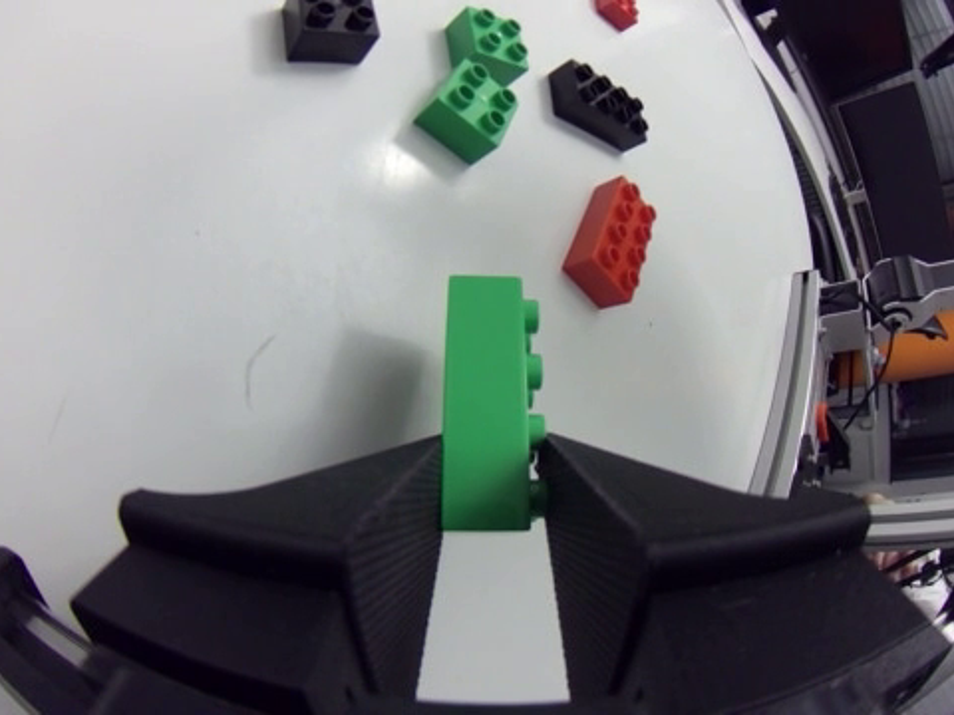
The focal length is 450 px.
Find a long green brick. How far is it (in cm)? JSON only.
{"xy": [493, 433], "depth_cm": 10.4}
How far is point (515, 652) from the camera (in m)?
0.154
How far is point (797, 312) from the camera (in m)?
0.422
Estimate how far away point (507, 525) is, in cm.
9.7
